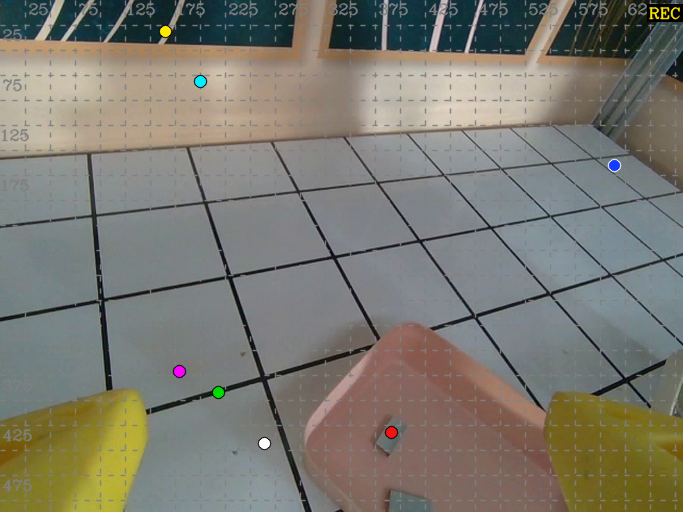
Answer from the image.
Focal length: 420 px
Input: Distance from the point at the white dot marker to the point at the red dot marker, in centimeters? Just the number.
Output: 8.7
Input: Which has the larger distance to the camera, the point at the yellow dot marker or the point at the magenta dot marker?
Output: point at the yellow dot marker
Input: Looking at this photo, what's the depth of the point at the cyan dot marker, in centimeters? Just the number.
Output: 43.9
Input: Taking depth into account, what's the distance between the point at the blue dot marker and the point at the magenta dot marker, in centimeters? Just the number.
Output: 69.4
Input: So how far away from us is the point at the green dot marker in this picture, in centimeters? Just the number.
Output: 29.6
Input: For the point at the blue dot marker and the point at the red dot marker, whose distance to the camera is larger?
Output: point at the blue dot marker
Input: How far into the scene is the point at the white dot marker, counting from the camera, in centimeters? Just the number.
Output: 27.7
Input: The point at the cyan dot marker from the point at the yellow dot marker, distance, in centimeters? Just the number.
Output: 5.6
